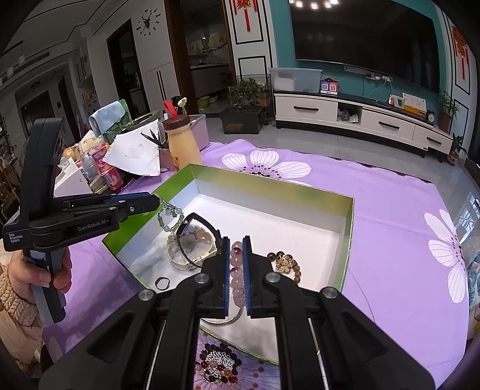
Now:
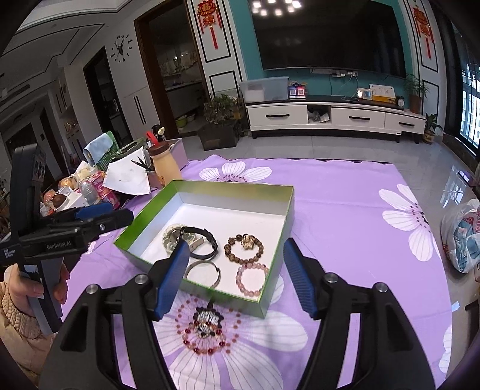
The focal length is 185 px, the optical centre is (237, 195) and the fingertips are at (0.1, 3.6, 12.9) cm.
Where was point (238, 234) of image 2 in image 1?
[271, 252]
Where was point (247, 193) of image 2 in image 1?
[284, 195]
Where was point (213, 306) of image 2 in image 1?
[229, 346]
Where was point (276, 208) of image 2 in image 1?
[321, 221]
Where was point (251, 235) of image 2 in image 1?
[288, 255]
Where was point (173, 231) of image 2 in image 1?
[185, 233]
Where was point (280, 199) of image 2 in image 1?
[330, 211]
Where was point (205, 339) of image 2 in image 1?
[214, 385]
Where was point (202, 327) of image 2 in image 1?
[212, 370]
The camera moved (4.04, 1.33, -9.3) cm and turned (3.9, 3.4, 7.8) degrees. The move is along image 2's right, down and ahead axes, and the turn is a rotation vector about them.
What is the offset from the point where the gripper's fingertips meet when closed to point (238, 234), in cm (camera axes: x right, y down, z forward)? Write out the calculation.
In image 1: (271, 252)
Lens distortion: small
Without the rotation = (271, 252) rotated by (-3.9, -3.4, -7.8) degrees = (269, 261)
Parallax in x = 269 - 238 = 31 px
Pixels from centre = 269 - 237 = 32 px
Depth = (focal length × move right - pixels from centre × move ahead) / parallax = (185 × 4.04 - 32 × (-9.3)) / 31 = (747.4 - (-297.6)) / 31 = 1045 / 31 = 33.7 cm
Right of the camera ≈ 0.3 cm
Down from the camera ≈ 7.2 cm
From the fingertips = (right, down, depth) - fingertips = (0.3, 7.2, 33.7) - (0.1, 3.6, 12.9) = (0.2, 3.6, 20.8) cm
Between the fingers? no
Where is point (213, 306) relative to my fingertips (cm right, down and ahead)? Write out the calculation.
In image 1: (229, 346)
Lens distortion: too large to triangulate
Depth ≈ 23.5 cm
Right of the camera ≈ -3.5 cm
Down from the camera ≈ 16.4 cm
From the fingertips = (right, down, depth) - fingertips = (-3.5, 16.4, 23.5) - (0.1, 3.6, 12.9) = (-3.6, 12.8, 10.6) cm
Between the fingers? no
